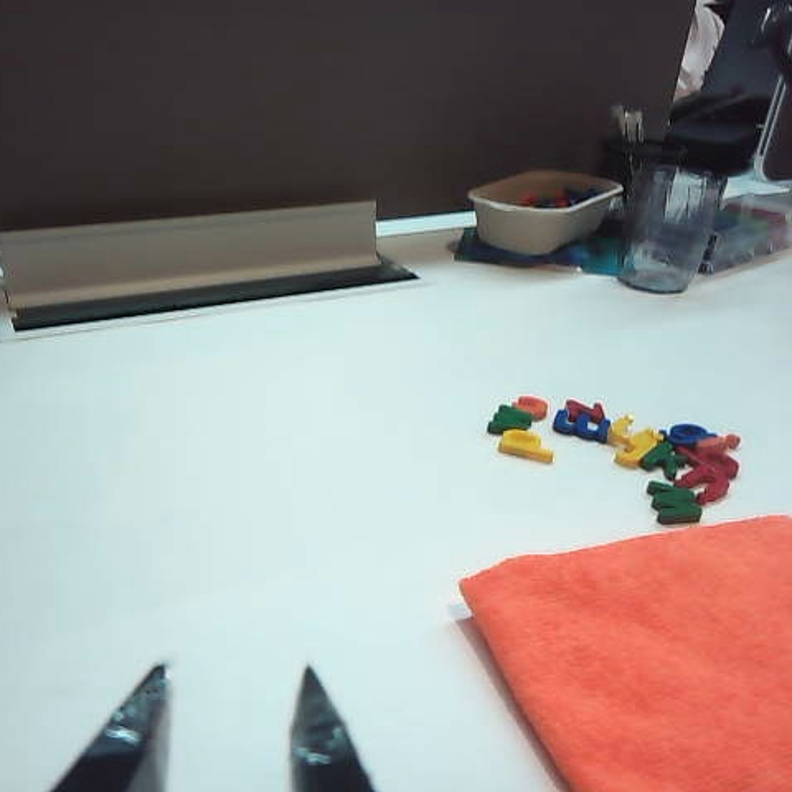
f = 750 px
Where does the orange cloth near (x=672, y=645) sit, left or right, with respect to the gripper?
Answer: Right, I think.
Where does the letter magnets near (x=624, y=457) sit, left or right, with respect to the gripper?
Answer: Right, I think.
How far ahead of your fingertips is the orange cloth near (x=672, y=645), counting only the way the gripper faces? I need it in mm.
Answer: That'd be 152 millimetres.
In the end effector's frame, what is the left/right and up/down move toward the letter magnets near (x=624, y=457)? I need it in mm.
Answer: You'd move 194 millimetres right and 167 millimetres down.
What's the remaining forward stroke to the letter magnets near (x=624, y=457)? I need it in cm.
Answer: 30.9 centimetres.
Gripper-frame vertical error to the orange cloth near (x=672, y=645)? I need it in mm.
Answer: You'd move 154 millimetres down.
